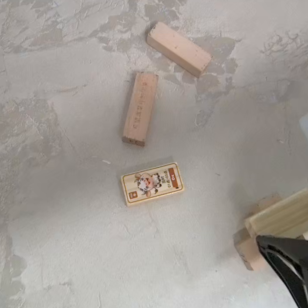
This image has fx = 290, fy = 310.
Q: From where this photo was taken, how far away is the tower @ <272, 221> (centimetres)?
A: 25.9 centimetres
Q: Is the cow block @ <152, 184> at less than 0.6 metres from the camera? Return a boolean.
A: true
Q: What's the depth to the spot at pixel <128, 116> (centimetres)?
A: 31.0 centimetres
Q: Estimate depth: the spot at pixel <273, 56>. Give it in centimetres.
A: 36.1 centimetres
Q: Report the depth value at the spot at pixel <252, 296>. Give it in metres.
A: 0.285 metres
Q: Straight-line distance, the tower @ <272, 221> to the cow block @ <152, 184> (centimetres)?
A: 11.1 centimetres
